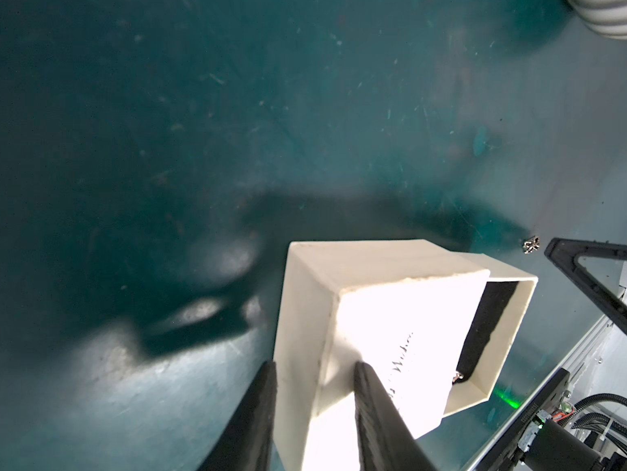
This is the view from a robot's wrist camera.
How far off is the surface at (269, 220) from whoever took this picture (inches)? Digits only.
3.7
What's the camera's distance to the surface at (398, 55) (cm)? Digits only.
10.2
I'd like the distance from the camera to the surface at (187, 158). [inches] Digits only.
3.1
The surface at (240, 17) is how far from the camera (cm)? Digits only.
7.4
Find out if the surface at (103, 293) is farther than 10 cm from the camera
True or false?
false
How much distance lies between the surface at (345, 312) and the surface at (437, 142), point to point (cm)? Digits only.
9.2
